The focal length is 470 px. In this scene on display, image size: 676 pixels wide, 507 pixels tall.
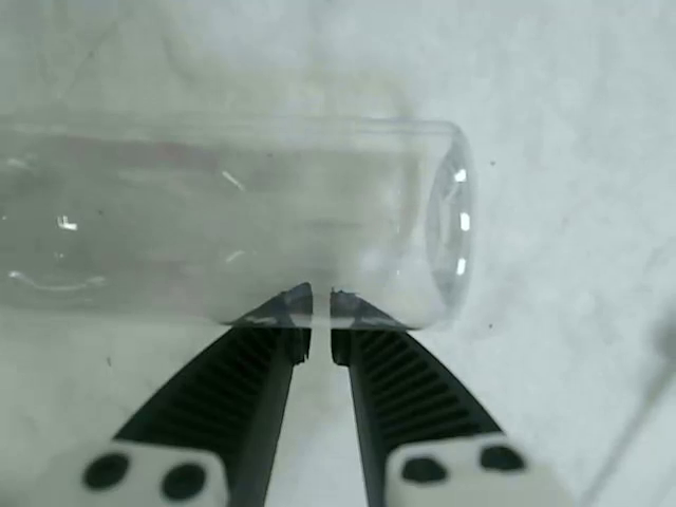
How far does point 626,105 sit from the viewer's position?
0.375 feet

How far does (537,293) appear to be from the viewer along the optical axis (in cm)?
12.9

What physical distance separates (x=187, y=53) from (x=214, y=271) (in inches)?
2.08

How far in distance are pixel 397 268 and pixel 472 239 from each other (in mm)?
21

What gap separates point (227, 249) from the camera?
12.3 cm

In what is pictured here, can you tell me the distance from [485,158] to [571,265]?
3.8 cm

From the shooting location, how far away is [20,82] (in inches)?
4.28

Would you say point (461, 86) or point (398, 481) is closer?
point (398, 481)

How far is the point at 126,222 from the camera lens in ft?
0.393

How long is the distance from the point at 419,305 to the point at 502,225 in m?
0.030

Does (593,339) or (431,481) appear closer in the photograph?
(431,481)

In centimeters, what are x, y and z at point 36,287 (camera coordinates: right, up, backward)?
(-8.1, -0.9, -12.5)

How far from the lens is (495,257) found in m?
0.125

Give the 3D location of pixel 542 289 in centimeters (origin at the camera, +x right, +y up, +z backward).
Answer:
(5.3, -1.0, -12.9)

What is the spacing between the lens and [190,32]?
0.350 feet

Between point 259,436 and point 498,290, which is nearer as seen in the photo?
point 259,436

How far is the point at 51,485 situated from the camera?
0.224 ft

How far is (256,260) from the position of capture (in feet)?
0.407

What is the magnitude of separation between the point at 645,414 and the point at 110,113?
0.552 feet

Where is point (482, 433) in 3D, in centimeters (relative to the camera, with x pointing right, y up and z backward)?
(2.4, -3.1, -8.4)
